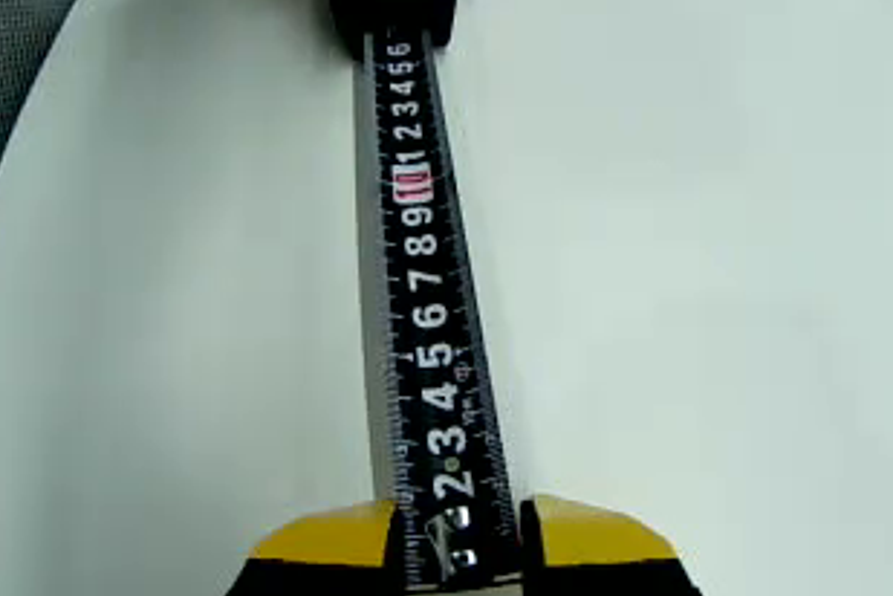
the black numbered steel blade at (458, 510), width
Use centimetres. Use a full sentence.
=> The width of the black numbered steel blade at (458, 510) is 2.7 cm.
Compute the depth of the black numbered steel blade at (458, 510) in camera coordinates. Use centimetres. Use a full sentence.
=> The distance between the lens and the black numbered steel blade at (458, 510) is 11.8 cm.
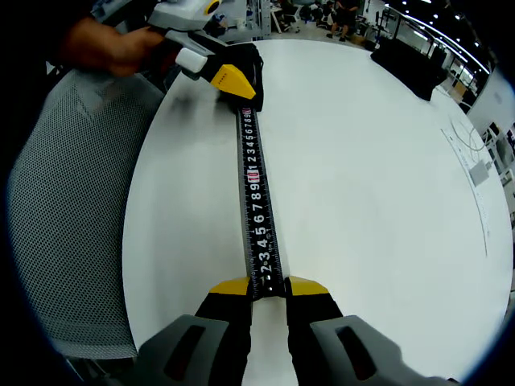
the black tape measure at (261, 248), width
Use centimetres. Use a full sentence.
=> The width of the black tape measure at (261, 248) is 2.4 cm.
Compute the depth of the black tape measure at (261, 248) in camera coordinates. Use centimetres. Use a full sentence.
=> The distance between the lens and the black tape measure at (261, 248) is 12.1 cm.
